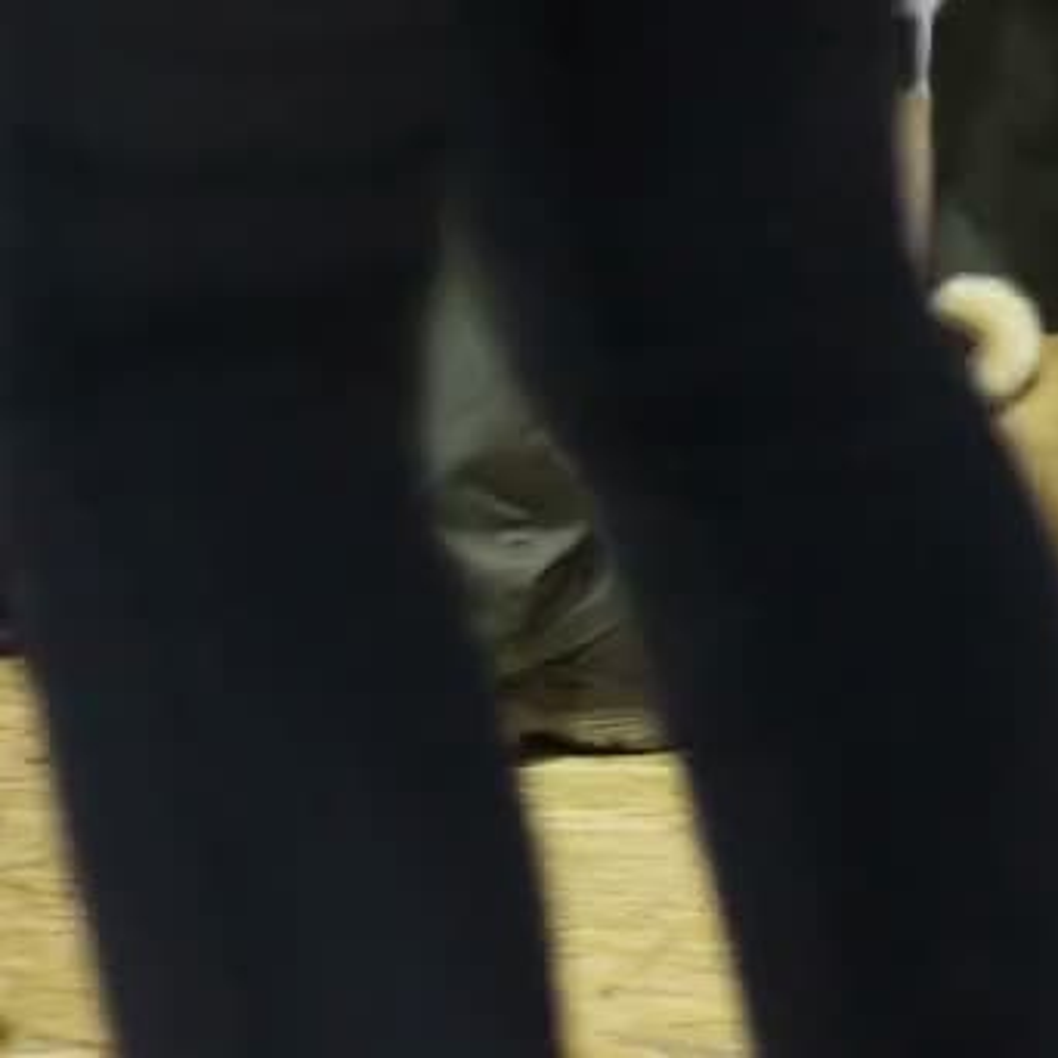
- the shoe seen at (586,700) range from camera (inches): 125.8
